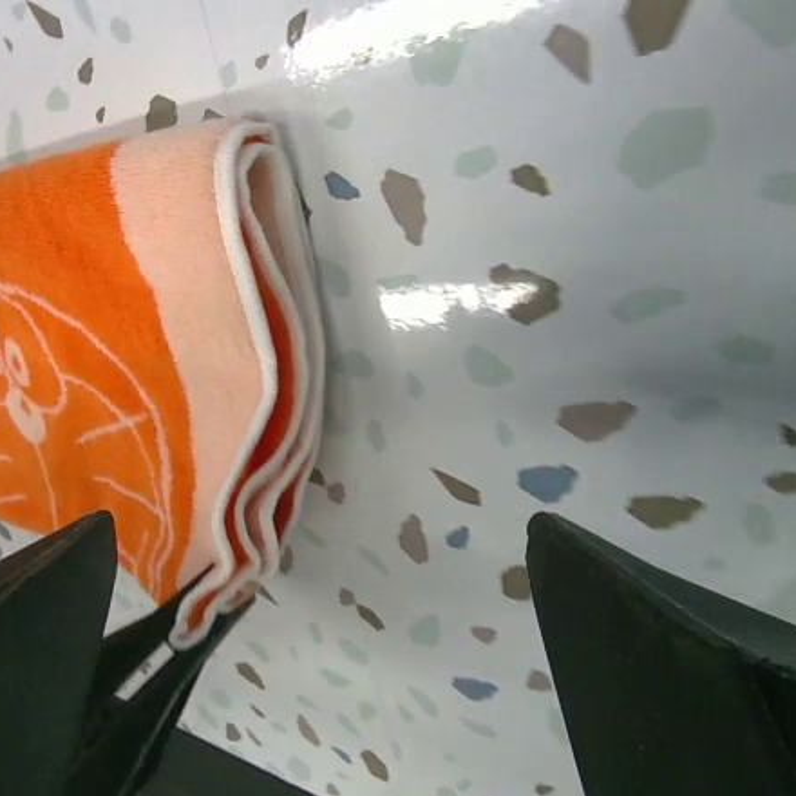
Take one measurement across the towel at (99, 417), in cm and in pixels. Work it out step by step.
Physical span ≈ 17.4 cm
Edge pixels: (31, 166), (147, 590)
Apparent span = √((147 - 31)² + (590 - 166)²) = 440 px
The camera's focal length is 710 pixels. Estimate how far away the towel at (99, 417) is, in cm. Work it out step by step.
Depth = focal length · physical span / apparent span = 710 · 17.4 / 440 = 28.1 cm
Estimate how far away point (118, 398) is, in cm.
27.7
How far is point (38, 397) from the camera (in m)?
0.317
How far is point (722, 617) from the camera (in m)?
0.089
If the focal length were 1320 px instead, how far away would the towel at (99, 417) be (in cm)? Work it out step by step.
Depth = focal length · physical span / apparent span = 1320 · 17.4 / 440 = 52.2 cm
